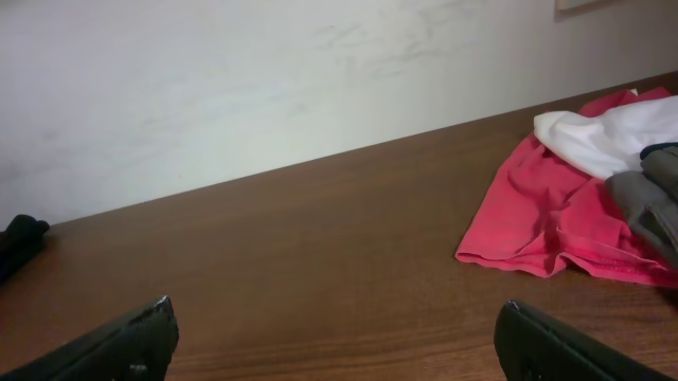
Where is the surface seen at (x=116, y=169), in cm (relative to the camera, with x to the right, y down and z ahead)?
(-42.7, -3.7, 66.2)

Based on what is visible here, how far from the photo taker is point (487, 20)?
0.54 meters

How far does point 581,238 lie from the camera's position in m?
0.29

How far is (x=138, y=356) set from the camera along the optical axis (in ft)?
0.25

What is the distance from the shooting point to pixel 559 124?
1.456 feet

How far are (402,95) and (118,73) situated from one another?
48.2 centimetres

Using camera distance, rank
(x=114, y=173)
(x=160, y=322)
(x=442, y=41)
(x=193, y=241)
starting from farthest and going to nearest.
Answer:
(x=114, y=173) → (x=442, y=41) → (x=193, y=241) → (x=160, y=322)

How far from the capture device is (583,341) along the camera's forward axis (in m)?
0.07

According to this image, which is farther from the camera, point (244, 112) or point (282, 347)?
point (244, 112)

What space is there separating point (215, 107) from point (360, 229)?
357 mm

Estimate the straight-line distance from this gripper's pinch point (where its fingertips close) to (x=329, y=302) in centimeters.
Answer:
24.8

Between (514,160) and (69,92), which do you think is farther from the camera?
(69,92)

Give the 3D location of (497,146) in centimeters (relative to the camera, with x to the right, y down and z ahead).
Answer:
(24.0, -6.3, 50.9)

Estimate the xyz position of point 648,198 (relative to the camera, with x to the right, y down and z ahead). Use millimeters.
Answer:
(269, 8, 293)

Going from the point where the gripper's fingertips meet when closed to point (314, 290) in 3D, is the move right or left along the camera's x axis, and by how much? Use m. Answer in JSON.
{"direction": "left", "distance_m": 0.022}

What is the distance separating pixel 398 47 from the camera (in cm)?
55.5

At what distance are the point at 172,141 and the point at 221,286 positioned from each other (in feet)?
1.16

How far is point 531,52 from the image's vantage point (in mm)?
560

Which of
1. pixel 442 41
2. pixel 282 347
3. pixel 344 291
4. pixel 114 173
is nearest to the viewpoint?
pixel 282 347

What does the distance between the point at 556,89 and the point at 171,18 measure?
2.129 feet

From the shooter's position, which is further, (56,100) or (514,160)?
(56,100)

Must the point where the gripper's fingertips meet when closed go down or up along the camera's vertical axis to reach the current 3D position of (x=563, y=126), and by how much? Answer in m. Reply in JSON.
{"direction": "up", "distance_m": 0.115}

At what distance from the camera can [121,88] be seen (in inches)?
23.01

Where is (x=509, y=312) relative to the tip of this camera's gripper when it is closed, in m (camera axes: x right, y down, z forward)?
(0.045, -0.003, -0.006)

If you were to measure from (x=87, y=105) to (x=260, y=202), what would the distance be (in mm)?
359

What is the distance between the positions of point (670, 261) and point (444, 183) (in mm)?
240

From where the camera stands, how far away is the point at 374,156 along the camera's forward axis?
594 millimetres
